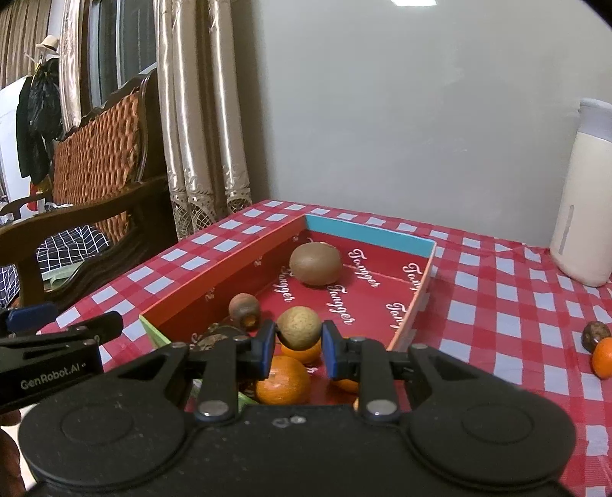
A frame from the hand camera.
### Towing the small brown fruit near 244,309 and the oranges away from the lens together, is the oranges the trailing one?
yes

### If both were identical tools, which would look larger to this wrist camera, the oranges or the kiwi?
the oranges

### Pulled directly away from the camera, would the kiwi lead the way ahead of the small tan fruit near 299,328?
yes

